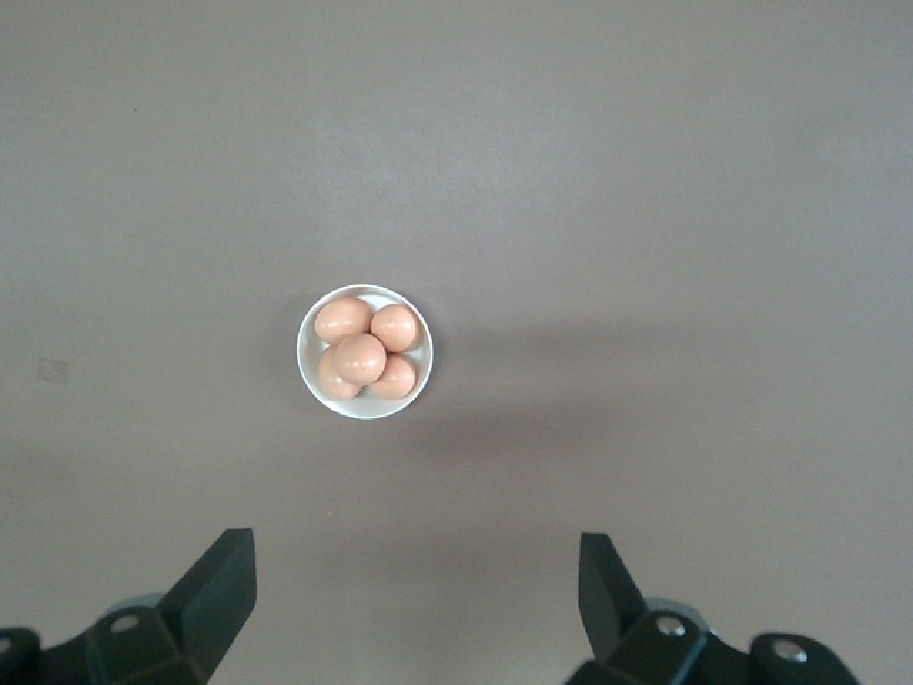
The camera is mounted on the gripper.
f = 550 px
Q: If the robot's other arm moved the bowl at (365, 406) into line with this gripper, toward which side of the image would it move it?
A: right
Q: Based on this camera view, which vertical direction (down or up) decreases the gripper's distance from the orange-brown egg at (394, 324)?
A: up
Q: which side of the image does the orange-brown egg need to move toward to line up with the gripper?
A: right
